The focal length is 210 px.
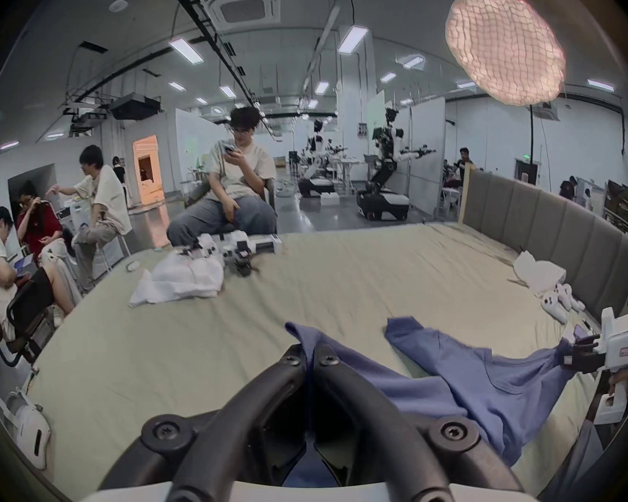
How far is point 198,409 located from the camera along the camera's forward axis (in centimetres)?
24.9

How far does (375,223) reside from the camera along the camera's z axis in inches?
102.83

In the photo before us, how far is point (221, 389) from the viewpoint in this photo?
0.959 ft

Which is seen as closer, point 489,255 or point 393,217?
point 489,255

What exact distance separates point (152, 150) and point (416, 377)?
8.03 m

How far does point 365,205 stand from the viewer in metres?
2.66

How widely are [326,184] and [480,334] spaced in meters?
3.83

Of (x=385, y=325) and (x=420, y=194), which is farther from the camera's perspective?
(x=420, y=194)

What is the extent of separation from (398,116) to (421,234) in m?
3.43

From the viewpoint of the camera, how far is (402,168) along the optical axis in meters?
3.42

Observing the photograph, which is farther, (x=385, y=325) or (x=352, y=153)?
(x=352, y=153)

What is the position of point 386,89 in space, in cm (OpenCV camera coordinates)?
(257.8, -570.8, 555.3)

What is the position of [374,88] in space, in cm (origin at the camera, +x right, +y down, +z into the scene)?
(173.6, -468.0, 458.8)

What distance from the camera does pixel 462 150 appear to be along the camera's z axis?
10.623ft

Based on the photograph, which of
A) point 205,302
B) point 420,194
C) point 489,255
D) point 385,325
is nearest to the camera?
point 385,325

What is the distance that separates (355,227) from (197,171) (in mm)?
5744

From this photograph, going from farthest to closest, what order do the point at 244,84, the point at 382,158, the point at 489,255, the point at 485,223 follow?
the point at 244,84, the point at 382,158, the point at 485,223, the point at 489,255

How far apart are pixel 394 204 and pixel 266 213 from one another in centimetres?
203.2

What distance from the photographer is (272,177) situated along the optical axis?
1.43 metres

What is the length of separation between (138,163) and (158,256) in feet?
23.75

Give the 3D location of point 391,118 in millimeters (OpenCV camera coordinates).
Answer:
(1033, -1778, 2279)

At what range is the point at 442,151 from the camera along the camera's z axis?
2245 millimetres

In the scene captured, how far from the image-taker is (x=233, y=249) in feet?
2.27
